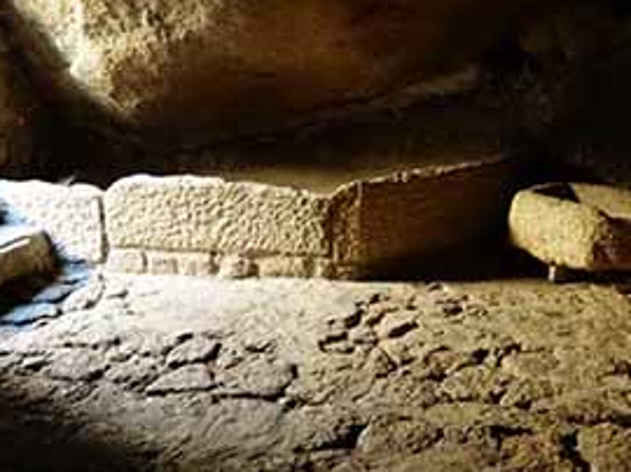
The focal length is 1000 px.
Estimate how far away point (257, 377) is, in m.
4.06
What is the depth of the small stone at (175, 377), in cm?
405.9
